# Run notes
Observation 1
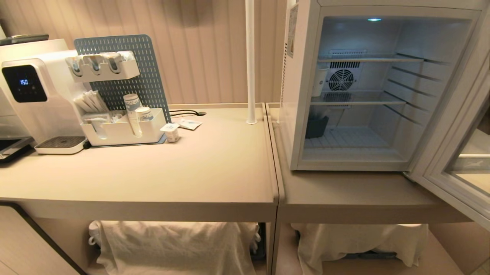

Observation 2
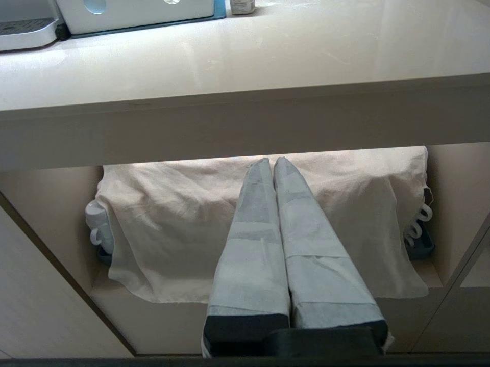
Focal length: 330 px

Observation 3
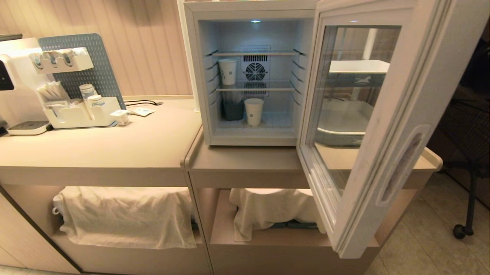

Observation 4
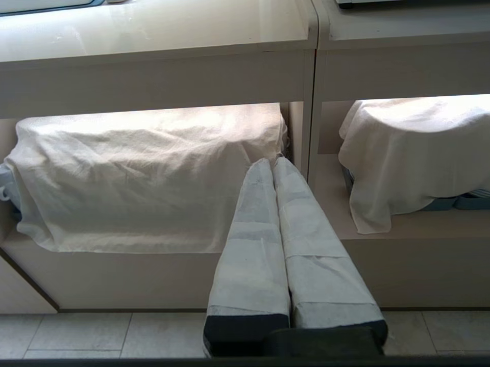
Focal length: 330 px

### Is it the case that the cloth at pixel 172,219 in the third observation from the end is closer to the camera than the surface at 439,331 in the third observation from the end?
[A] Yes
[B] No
[A] Yes

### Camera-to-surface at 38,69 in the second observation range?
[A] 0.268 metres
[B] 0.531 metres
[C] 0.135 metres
[B] 0.531 metres

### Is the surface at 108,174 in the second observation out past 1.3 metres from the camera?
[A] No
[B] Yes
[A] No

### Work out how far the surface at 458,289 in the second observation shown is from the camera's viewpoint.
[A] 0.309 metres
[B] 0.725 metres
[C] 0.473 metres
[B] 0.725 metres

